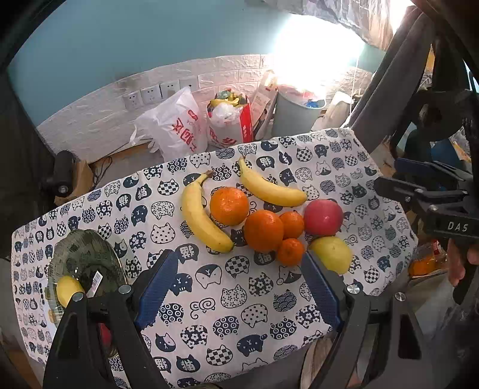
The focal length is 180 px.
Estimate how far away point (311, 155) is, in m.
0.393
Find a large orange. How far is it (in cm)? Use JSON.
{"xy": [263, 229], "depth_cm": 26.8}
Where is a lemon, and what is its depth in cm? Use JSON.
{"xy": [335, 254], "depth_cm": 24.9}
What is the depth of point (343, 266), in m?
0.243
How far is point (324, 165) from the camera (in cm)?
40.3
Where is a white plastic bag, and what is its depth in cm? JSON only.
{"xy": [173, 124], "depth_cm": 63.9}
